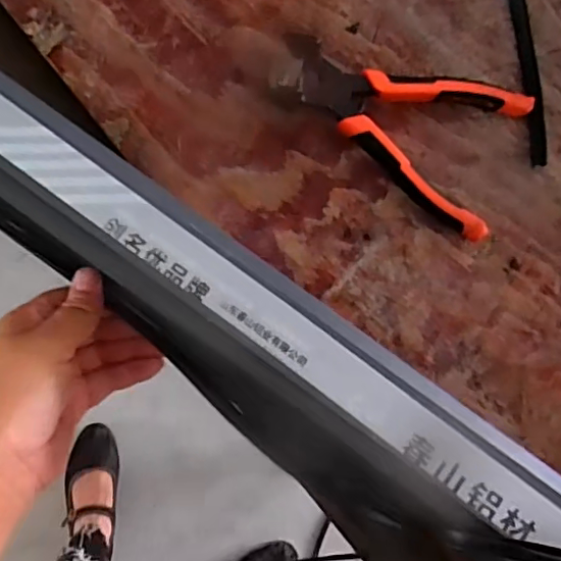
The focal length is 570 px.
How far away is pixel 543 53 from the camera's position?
390 mm

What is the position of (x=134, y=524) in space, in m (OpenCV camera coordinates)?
(-0.263, 0.438, 1.031)

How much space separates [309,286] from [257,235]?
0.05 metres

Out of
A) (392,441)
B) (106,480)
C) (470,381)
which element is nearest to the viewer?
(392,441)

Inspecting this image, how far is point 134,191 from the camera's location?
0.927 ft

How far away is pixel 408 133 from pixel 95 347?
246mm

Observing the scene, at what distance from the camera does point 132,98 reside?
0.37m

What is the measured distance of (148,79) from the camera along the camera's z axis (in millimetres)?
375

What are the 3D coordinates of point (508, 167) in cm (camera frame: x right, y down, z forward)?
(15.2, -7.5, 38.3)

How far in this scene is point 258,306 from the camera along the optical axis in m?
0.28

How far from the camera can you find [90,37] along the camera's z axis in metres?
0.38

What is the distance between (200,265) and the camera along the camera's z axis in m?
0.28

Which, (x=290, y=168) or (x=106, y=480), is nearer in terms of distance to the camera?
(x=290, y=168)

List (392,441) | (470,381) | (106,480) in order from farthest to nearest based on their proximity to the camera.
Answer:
(106,480), (470,381), (392,441)

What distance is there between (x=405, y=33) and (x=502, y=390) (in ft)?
0.80

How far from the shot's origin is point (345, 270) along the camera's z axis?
36.8 cm

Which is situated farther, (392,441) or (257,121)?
(257,121)

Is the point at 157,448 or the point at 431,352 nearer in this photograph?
the point at 431,352

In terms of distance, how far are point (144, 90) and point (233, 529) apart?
890 mm

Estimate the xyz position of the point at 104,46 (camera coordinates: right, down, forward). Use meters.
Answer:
(-0.115, -0.153, 0.376)

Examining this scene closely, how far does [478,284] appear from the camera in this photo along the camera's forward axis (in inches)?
14.58

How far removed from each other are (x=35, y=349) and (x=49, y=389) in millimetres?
22

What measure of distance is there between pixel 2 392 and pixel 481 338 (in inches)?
11.01
